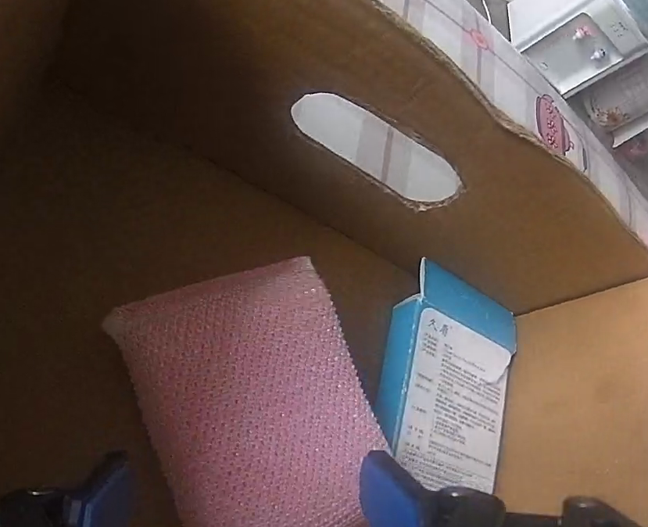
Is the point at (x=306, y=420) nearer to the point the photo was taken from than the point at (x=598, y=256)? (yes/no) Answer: Yes
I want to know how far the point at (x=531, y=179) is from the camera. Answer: 8.6 in
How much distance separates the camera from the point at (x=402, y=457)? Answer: 9.3 in
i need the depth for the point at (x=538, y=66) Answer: 63.0 in
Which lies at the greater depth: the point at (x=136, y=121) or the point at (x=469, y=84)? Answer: The point at (x=136, y=121)
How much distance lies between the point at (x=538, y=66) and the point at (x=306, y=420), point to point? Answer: 66.1 in
